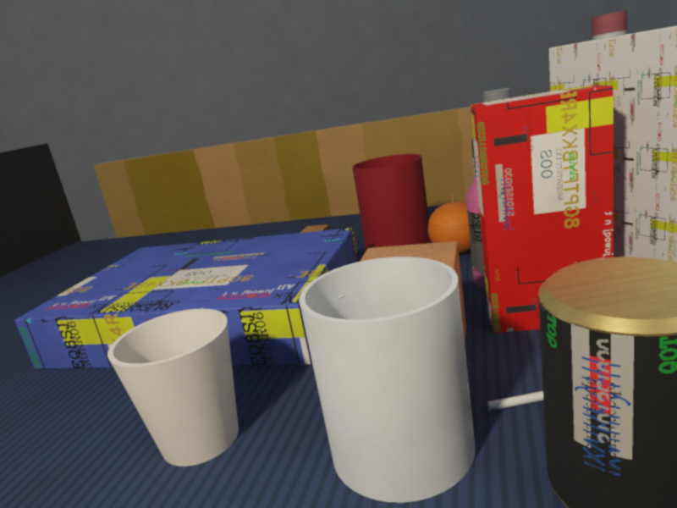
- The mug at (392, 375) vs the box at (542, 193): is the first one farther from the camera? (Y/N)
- N
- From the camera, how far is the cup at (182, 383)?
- 30.2 centimeters
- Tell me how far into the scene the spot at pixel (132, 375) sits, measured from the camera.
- 29.8 centimeters
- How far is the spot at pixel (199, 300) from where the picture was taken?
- 45.0 centimeters
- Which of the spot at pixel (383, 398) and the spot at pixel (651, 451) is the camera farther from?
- The spot at pixel (383, 398)
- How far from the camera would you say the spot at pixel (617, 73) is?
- 38.3 centimeters
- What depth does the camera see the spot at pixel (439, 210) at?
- 59.1 centimeters
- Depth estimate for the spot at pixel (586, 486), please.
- 23.0 centimeters
